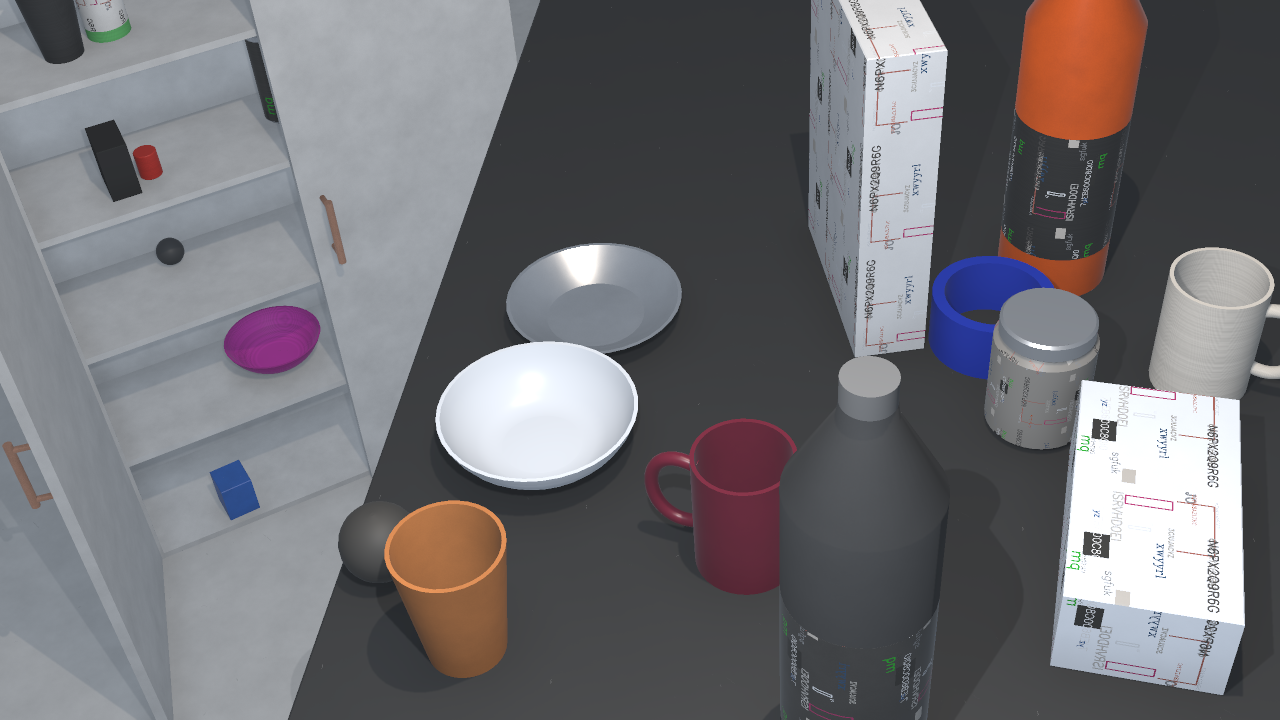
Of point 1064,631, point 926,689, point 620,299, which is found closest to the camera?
point 926,689

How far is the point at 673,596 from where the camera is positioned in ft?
3.44

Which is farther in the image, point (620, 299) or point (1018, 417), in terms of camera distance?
point (620, 299)

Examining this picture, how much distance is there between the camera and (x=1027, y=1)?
1.62m

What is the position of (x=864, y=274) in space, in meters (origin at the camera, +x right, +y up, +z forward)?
(0.171, 0.065, 1.161)

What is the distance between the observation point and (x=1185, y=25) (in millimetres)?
1564

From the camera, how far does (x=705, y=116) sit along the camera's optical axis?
149.4cm

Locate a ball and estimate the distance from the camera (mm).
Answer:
[369,539], 1035 mm

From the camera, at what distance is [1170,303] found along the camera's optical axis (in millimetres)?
1119

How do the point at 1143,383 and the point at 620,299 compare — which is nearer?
the point at 1143,383

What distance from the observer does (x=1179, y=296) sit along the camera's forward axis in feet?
3.62

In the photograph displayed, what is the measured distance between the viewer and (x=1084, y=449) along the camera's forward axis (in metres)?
1.03

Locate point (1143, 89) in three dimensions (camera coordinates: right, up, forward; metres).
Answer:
(0.488, 0.262, 1.480)

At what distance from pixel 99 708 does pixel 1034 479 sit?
1.52m

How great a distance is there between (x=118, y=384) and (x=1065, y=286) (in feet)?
5.20

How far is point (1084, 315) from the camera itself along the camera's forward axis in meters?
1.08

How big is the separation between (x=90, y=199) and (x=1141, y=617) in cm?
153.6

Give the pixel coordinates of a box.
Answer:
(875,164)

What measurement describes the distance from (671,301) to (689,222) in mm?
136
